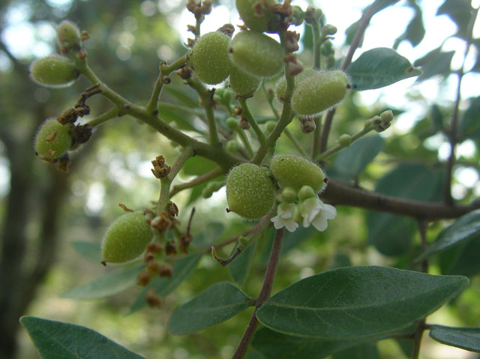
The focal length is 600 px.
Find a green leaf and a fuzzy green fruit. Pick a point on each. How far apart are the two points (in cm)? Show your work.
Green leaf: pixel (357, 302), depth ≈ 11.7 cm
Fuzzy green fruit: pixel (319, 92), depth ≈ 11.4 cm
Gap across the image ≈ 4.1 cm
Depth gap = 11.7 - 11.4 = 0.3 cm
Total distance = sqrt(gap across the image^2 + depth gap^2) = sqrt(4.1^2 + 0.3^2) = 4.1 cm
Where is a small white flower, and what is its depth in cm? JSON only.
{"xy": [316, 213], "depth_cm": 11.3}
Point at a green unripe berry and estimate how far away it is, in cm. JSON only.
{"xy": [296, 172], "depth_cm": 11.8}
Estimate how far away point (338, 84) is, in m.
0.115
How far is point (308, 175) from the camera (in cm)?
11.8
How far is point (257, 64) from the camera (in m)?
0.110
